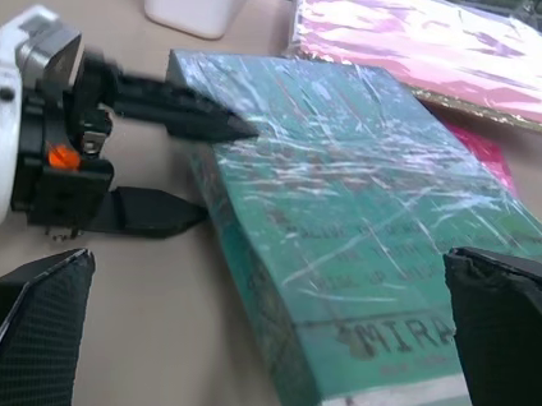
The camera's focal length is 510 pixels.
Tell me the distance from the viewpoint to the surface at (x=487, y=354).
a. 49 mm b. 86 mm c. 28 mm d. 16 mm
b
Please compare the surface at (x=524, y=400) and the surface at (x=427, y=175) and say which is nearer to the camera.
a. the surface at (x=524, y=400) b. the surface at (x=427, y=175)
a
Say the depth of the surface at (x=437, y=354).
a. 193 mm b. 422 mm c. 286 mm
a
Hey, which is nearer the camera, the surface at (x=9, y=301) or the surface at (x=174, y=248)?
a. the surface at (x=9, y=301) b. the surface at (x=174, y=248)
a
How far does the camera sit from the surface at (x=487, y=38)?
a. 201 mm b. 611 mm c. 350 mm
b
